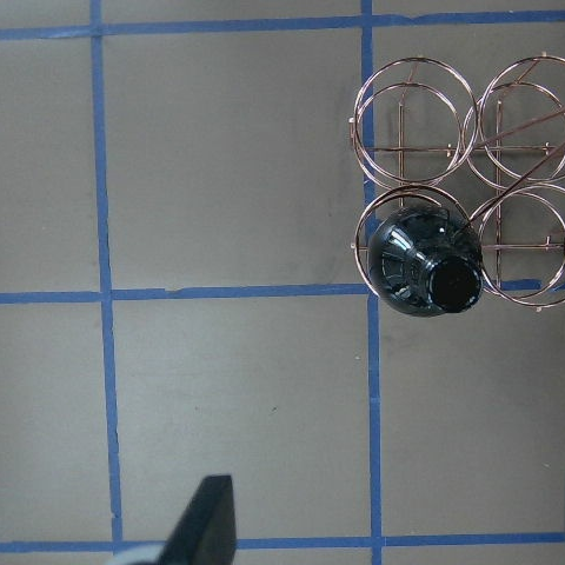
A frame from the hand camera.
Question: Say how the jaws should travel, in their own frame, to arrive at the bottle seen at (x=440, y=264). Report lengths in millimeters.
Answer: right by 26, then up by 59, then forward by 88

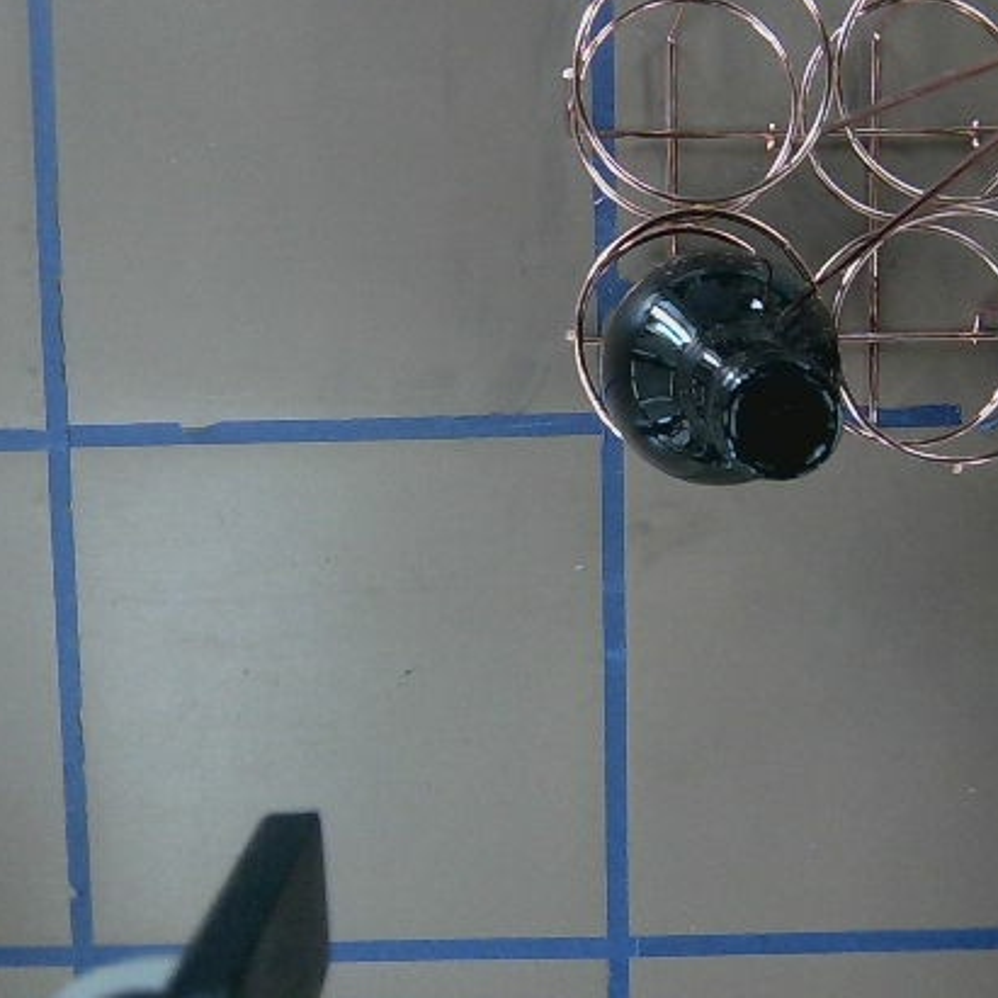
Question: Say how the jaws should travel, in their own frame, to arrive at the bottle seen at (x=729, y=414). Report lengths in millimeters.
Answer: right by 21, then up by 51, then forward by 86

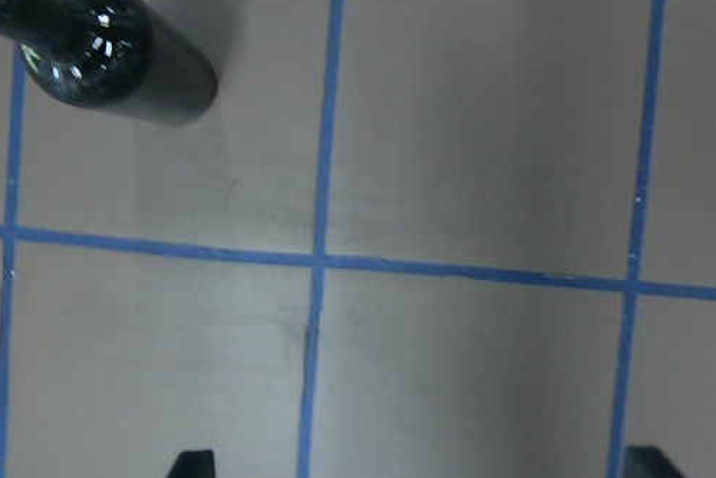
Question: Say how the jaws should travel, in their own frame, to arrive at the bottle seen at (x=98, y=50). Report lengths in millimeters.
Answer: left by 144, then up by 126, then forward by 184

